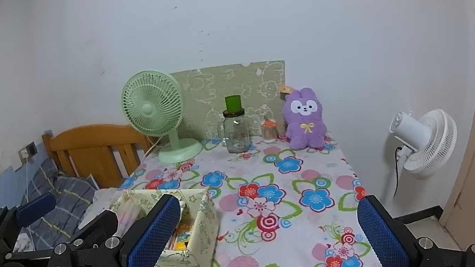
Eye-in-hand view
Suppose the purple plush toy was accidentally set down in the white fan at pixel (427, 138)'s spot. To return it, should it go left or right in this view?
left
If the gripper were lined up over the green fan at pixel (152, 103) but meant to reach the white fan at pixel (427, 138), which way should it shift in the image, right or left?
right
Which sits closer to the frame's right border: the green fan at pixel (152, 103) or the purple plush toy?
the purple plush toy
